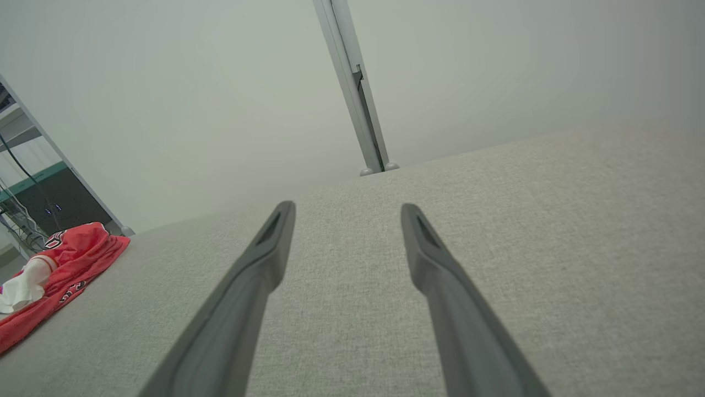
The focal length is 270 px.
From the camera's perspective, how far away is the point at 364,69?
0.628m

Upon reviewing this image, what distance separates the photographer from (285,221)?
0.094 m

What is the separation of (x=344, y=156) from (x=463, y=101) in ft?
1.069

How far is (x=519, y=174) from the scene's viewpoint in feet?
1.030

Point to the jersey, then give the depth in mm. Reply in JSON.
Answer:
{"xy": [60, 270], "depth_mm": 405}

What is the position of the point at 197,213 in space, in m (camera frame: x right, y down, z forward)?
(-0.535, 0.062, 0.928)

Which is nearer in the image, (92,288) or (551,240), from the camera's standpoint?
(551,240)

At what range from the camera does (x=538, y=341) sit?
0.532ft

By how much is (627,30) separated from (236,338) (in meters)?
0.828

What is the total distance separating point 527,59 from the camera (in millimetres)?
570

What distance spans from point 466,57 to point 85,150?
1.180 meters

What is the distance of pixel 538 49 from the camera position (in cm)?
55.7

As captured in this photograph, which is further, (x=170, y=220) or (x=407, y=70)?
(x=170, y=220)

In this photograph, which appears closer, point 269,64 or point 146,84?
point 269,64

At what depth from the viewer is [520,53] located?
566mm

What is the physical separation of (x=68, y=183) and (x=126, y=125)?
4.650 ft

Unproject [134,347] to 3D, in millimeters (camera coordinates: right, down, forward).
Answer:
(-222, 156, 264)

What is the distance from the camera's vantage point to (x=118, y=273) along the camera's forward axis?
1.386ft
